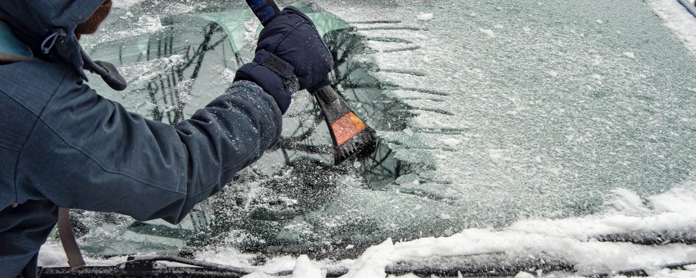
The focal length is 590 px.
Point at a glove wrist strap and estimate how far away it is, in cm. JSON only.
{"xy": [278, 69], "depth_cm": 107.2}
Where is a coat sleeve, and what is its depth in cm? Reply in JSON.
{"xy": [141, 152], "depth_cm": 83.6}
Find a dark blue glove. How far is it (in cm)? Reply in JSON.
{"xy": [289, 57], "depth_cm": 109.7}
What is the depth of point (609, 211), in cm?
105.2
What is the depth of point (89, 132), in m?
0.785
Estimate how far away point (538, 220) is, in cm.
104.1
